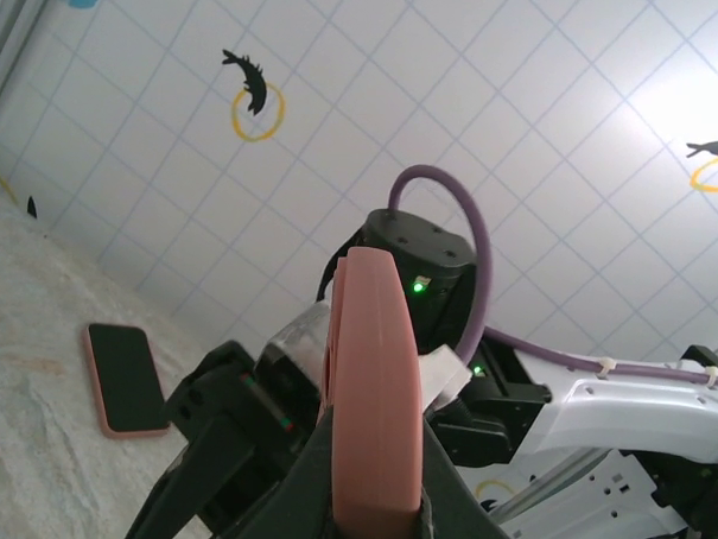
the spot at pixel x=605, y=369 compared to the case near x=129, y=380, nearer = spot at pixel x=605, y=369
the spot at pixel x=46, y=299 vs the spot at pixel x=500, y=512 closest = spot at pixel x=46, y=299
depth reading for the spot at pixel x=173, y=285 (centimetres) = 71.3
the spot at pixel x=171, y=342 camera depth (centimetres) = 62.3
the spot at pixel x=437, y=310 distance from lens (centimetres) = 23.5
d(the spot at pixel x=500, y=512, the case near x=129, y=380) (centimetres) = 61.6
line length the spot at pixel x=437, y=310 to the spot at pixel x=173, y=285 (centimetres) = 57.6
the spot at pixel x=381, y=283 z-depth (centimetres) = 9.4
